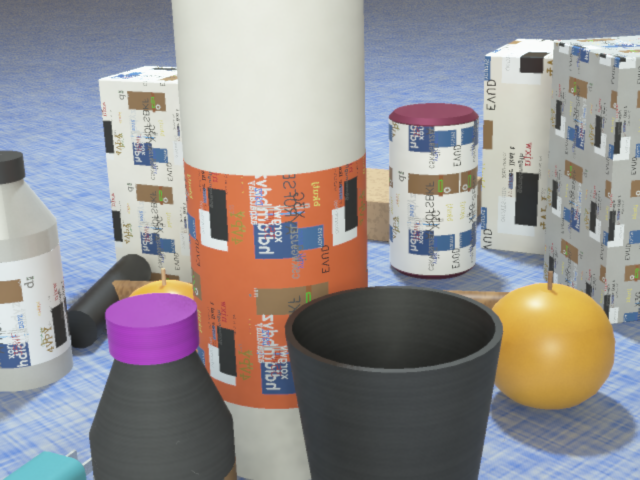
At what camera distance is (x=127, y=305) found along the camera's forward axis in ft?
1.101

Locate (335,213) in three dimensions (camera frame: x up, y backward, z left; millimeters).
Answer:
(12, -459, -7)

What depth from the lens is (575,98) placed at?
2.181 ft

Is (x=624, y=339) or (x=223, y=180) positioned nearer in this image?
(x=223, y=180)

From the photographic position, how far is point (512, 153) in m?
0.778

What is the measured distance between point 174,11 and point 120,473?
216 millimetres

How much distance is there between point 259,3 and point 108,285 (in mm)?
319

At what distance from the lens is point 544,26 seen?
2220 millimetres

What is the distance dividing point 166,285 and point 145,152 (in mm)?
163

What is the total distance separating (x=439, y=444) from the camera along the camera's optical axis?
383mm

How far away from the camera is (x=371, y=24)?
7.725 ft

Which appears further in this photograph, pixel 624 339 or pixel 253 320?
pixel 624 339

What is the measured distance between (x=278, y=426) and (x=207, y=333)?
2.22 inches

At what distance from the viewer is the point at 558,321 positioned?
0.522m

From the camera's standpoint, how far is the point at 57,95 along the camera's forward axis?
1557mm

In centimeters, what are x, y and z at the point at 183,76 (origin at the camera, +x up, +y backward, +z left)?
(7.4, -45.1, 6.1)

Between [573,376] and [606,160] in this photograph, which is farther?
[606,160]
